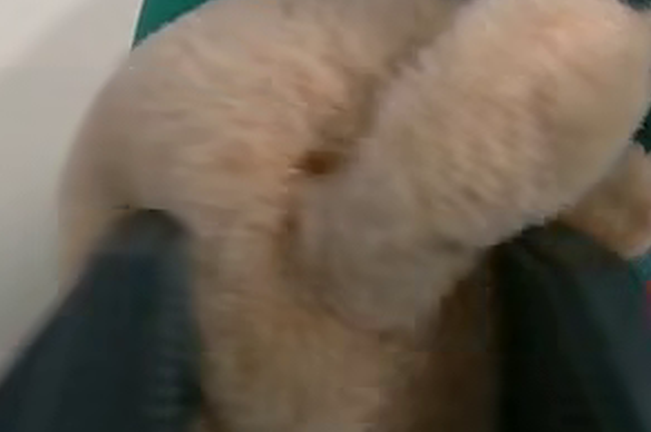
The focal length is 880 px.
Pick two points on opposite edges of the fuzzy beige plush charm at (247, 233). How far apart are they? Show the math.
True span ≈ 5.1 cm
Edges: (69, 157), (493, 338)
Span in the image = sqrt((493 - 69)^2 + (338 - 157)^2) = 461 px
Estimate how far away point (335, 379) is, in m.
0.086
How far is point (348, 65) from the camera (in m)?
0.090
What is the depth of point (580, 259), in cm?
7.6
